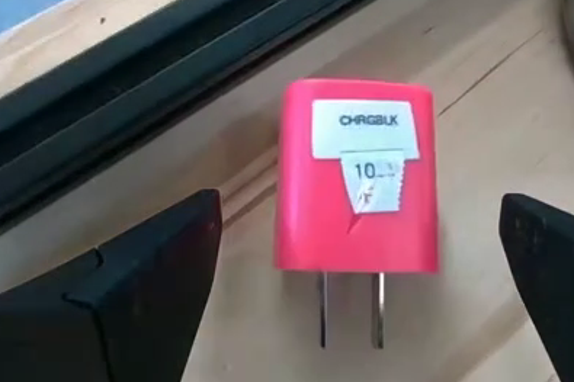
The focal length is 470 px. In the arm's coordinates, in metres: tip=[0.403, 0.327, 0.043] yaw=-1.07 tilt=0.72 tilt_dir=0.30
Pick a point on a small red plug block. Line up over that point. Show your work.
Small red plug block: at (356, 179)
Going straight down, the gripper lands at: (361, 221)
Error right in the image: about -0.006 m
Error up in the image: about 0.003 m
Image right, in the arm's axes = (cos(yaw), sin(yaw)) = (cos(-1.07), sin(-1.07)) = (0.480, -0.877)
Image up, in the arm's axes = (-sin(yaw), cos(yaw)) = (0.877, 0.480)
Move = error right * image right + error up * image up = -0.006 * (0.480, -0.877) + 0.003 * (0.877, 0.480) = (0.000, 0.007) m
Target = tip + move = (0.403, 0.327) + (0.000, 0.007) = (0.403, 0.334) m
Distance to move = sqrt(0.000^2 + 0.007^2) = 0.007 m
Lined up before the move (within 0.02 m)? 0.007 < 0.02, so yes
